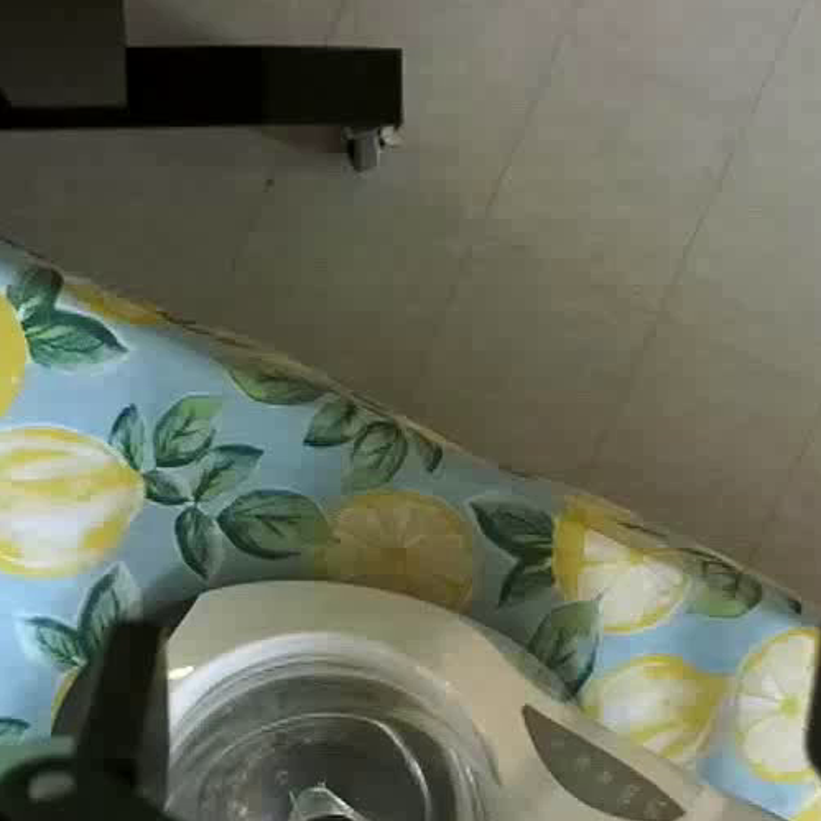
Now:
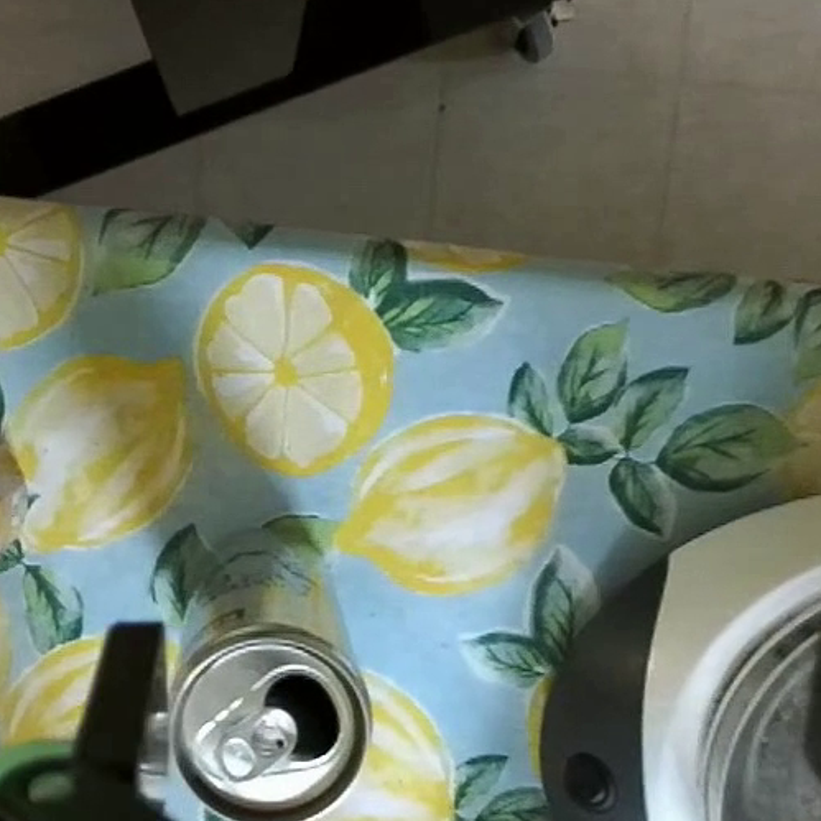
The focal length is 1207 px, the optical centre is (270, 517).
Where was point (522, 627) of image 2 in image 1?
[72, 620]
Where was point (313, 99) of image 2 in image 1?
[158, 134]
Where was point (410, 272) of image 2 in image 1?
[59, 301]
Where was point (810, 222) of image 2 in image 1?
[551, 388]
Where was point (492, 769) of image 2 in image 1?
[13, 731]
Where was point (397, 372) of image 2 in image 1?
[25, 379]
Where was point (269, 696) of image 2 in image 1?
out of view
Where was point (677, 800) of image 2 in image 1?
hidden
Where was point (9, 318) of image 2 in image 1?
out of view
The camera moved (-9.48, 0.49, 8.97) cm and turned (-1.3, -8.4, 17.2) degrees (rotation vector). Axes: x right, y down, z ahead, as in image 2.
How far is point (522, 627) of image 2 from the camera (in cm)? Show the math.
Same point in image 1: (72, 620)
Lens distortion: small
Corrected for the turn = (72, 620) rotated by (1.3, 8.4, -17.2) degrees = (283, 619)
Parallax in x = 283 - 522 = -239 px
Pixels from centre = 283 - 270 = 13 px
Depth = (focal length * move right - pixels from centre * move ahead) / parallax = (1207 * (-9.48) - 13 * 8.97) / (-239) = (-11442.36 - 116.61) / (-239) = -11558.97 / (-239) = 48.4 cm
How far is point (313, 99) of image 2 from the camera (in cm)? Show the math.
Same point in image 1: (158, 134)
Lens distortion: small
Corrected for the turn = (158, 134) rotated by (1.3, 8.4, -17.2) degrees = (220, 132)
Parallax in x = 220 - 313 = -93 px
Pixels from centre = 220 - 270 = -50 px
Depth = (focal length * move right - pixels from centre * move ahead) / parallax = (1207 * (-9.48) - (-50) * 8.97) / (-93) = (-11442.36 - (-448.5)) / (-93) = -10993.86 / (-93) = 118.2 cm
